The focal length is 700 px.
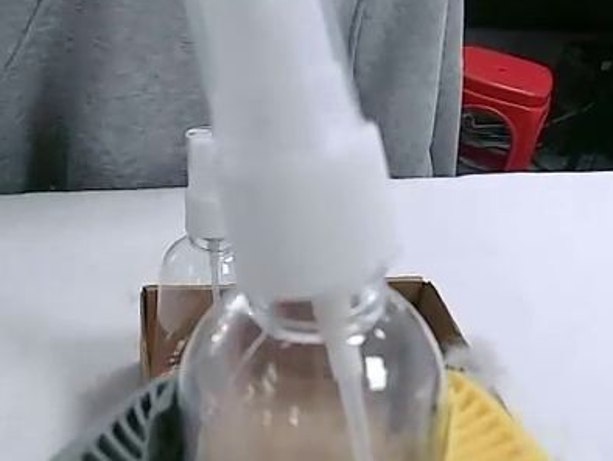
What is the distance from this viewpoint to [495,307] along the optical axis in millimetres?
452

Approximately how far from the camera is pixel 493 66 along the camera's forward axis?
156.4 cm

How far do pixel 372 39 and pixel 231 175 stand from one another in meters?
0.47

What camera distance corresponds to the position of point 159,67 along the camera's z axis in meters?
0.46

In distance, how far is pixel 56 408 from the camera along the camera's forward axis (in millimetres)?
333

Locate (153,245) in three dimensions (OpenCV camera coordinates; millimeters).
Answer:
(-98, 9, 446)

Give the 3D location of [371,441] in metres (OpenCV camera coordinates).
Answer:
(0.009, 0.030, 0.100)

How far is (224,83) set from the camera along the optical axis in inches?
3.40

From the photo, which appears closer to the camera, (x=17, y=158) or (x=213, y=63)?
(x=213, y=63)

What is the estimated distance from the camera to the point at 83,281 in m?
0.41

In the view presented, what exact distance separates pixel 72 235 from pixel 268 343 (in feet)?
1.21

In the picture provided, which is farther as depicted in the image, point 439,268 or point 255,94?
point 439,268

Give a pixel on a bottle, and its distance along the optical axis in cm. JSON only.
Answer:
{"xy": [313, 444], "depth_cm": 10.0}

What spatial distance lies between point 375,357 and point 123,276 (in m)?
0.34

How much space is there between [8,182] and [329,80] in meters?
0.46

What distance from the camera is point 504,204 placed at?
0.56 metres

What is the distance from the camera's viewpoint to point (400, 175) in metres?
0.60

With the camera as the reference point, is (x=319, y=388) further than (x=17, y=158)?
No
